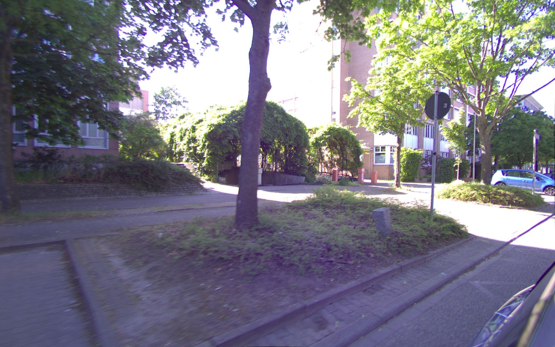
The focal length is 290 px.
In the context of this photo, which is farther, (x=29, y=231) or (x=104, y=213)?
(x=104, y=213)

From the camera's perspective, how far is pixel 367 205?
7056mm

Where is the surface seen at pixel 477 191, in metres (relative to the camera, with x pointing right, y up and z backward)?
(8.90, -0.90, -12.52)

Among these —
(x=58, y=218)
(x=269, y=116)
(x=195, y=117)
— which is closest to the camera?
(x=58, y=218)

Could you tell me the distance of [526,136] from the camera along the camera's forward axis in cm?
2822

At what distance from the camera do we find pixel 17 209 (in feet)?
24.4

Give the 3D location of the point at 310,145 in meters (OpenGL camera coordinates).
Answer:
(3.03, 1.93, -23.36)

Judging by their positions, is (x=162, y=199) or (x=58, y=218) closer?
(x=58, y=218)

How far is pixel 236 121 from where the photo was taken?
18639mm

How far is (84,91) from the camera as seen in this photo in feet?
33.2

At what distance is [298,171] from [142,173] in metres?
14.3

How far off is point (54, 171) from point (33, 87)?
139 inches

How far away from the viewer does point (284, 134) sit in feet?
71.1

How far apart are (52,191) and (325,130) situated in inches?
798

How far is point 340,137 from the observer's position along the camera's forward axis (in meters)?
29.5

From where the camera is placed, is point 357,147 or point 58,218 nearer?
point 58,218

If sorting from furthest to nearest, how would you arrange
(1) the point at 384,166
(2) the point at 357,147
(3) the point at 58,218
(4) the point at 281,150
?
(1) the point at 384,166 → (2) the point at 357,147 → (4) the point at 281,150 → (3) the point at 58,218

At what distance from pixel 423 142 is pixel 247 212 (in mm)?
36785

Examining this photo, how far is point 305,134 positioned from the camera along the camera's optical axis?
22943mm

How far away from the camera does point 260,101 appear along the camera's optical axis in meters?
4.75

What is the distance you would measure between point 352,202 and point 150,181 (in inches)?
322

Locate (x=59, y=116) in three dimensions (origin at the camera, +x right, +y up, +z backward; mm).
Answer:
(-8495, 2056, -11386)

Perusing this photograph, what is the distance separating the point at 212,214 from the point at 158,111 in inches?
1315
